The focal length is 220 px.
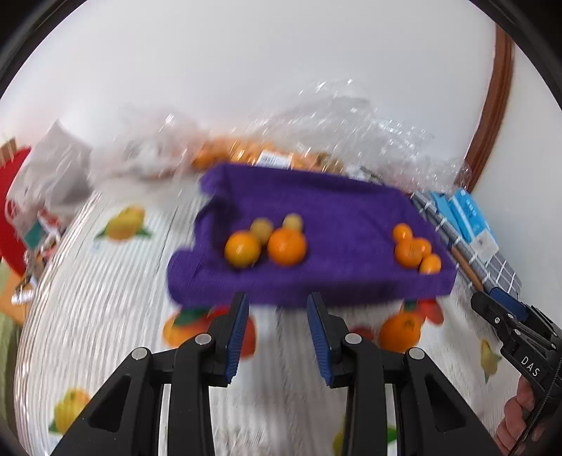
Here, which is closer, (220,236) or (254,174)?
(220,236)

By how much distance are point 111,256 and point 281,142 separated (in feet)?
1.123

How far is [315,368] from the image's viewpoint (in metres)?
0.161

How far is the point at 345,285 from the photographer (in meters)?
0.187

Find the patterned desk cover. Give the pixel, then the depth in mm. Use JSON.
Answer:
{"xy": [105, 315], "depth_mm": 149}

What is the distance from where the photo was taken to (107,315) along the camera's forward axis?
150mm

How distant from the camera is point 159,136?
7.94 inches

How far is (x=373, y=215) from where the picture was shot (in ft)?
1.080

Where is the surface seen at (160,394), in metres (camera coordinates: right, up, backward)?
(-0.046, -0.058, -0.059)

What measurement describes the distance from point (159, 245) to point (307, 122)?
35.0 cm

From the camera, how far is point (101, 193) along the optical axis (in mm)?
264

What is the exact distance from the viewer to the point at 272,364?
15.9cm

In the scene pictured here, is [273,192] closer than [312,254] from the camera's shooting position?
No

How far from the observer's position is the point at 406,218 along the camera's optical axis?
1.074 ft

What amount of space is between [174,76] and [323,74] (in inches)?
11.89

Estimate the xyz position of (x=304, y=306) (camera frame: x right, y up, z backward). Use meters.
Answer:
(0.025, -0.058, -0.193)

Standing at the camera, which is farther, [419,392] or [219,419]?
[219,419]
